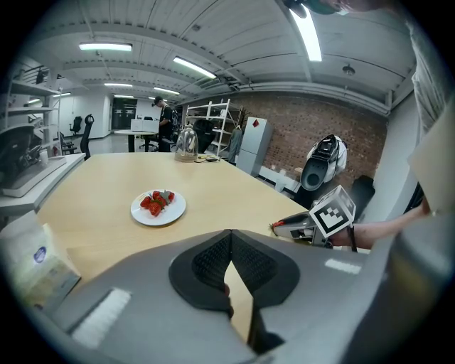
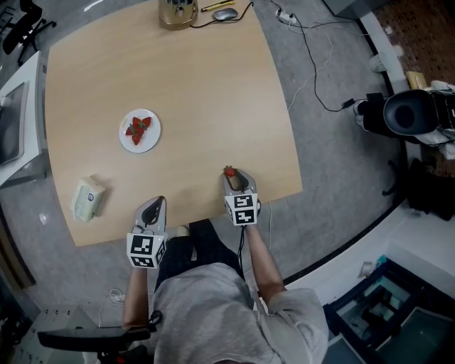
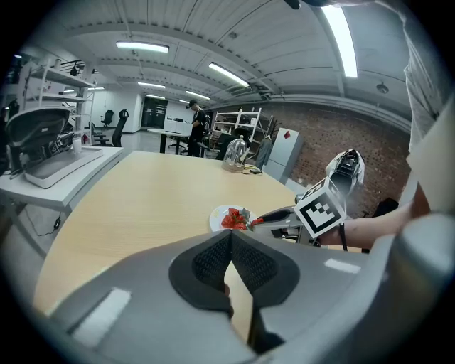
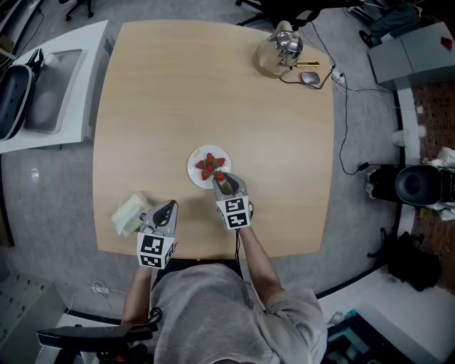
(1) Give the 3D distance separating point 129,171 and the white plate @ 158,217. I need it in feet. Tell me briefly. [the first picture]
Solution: I get 1.2 feet.
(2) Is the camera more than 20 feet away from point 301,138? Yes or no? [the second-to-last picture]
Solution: no
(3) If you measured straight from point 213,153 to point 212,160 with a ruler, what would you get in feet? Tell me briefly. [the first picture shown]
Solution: ~10.1 feet
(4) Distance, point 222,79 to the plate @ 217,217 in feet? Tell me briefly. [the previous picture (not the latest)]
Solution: About 14.9 feet.
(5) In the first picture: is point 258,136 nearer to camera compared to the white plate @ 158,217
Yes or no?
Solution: no
